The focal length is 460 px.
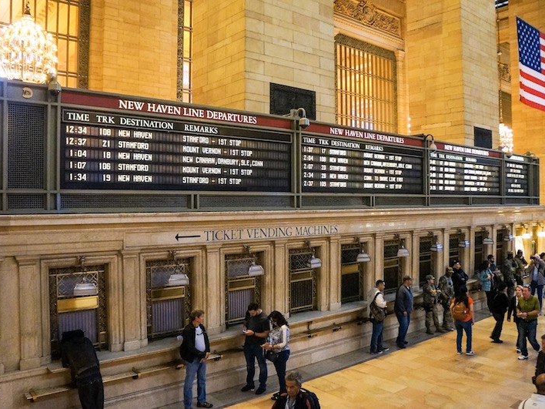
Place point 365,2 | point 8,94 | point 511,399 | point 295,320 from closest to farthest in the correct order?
1. point 8,94
2. point 511,399
3. point 295,320
4. point 365,2

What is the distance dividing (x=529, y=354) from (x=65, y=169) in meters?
9.18

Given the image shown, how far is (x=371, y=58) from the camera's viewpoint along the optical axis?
24.0m

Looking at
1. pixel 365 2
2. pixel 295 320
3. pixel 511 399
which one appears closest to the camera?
pixel 511 399

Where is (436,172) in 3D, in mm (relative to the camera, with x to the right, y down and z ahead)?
(4444, -878, 12465)

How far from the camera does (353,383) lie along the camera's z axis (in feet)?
25.7

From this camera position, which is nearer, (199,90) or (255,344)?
(255,344)

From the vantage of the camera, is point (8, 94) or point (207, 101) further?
point (207, 101)

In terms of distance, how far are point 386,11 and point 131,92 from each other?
1484cm

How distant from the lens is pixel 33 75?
37.0 ft

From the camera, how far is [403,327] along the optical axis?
983 cm

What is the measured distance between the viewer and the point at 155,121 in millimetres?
7182

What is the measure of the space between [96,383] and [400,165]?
27.3ft

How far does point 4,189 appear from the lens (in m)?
5.89

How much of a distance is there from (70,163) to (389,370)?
640 cm

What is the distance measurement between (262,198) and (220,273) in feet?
5.21

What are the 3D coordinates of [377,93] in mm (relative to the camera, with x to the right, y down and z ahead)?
(5510, -5808, 24142)

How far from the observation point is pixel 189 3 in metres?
18.4

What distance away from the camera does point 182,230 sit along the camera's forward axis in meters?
7.26

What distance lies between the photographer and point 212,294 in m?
7.65

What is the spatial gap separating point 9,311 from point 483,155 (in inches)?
526

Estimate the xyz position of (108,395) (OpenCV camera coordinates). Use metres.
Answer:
(-2.27, 2.65, 6.50)

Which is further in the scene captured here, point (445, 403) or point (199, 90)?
point (199, 90)
